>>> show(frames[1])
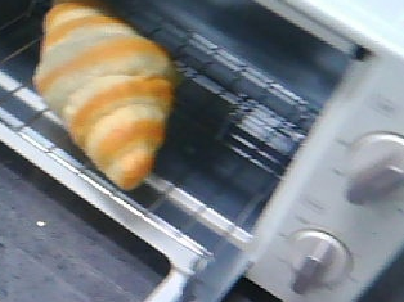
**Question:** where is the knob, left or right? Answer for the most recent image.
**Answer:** right

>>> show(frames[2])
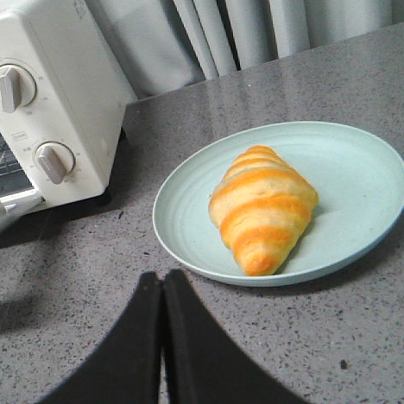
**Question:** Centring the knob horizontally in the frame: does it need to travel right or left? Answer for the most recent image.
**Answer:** right

